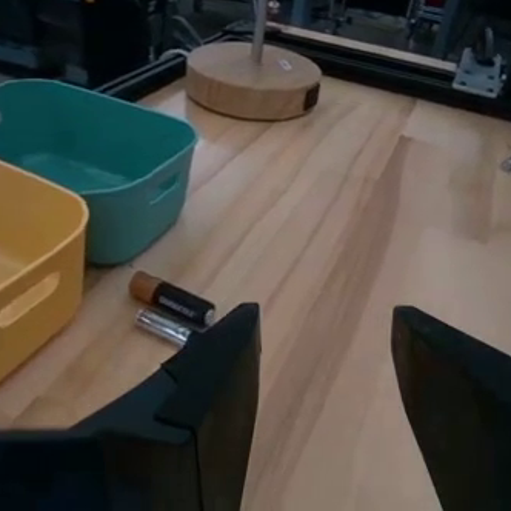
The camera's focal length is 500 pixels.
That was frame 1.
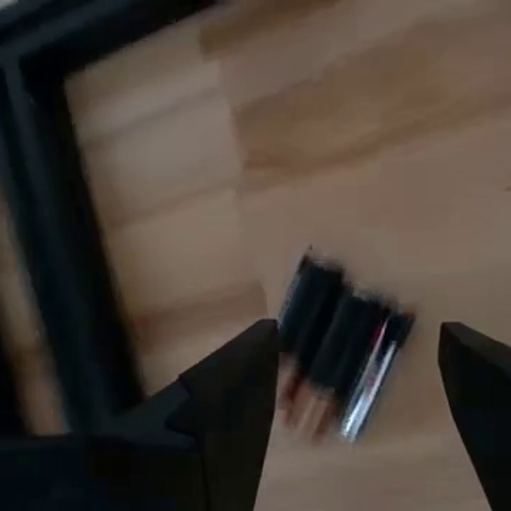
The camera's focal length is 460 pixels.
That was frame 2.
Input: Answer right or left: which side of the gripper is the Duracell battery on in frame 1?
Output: left
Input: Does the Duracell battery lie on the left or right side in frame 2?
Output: right
